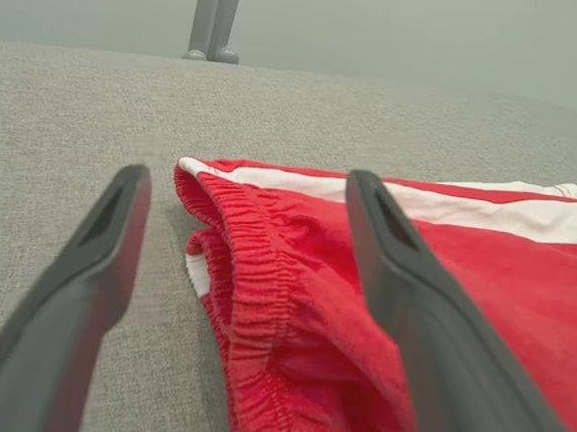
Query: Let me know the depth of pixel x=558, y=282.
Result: 26.8 cm
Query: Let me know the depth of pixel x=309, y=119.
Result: 35.5 cm
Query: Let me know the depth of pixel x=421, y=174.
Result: 33.7 cm
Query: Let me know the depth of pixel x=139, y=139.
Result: 26.9 cm
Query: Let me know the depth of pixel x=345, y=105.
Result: 39.9 cm
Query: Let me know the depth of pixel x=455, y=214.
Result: 27.9 cm
